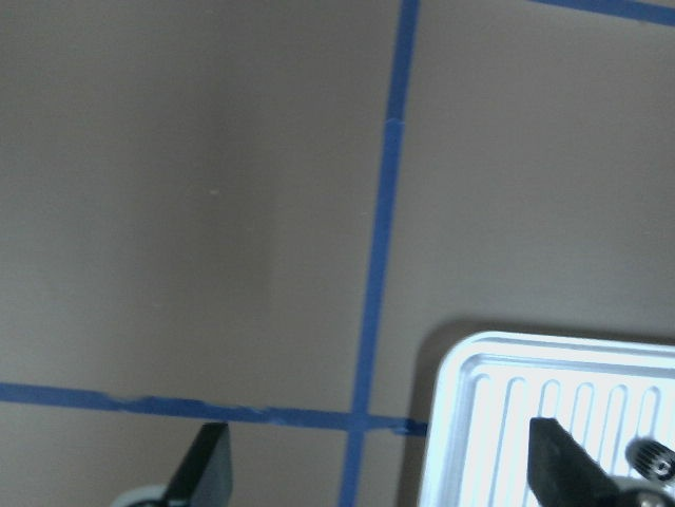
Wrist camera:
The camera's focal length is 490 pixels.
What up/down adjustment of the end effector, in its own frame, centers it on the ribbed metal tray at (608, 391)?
down by 3.1 cm

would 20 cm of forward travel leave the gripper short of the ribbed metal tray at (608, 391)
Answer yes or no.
no

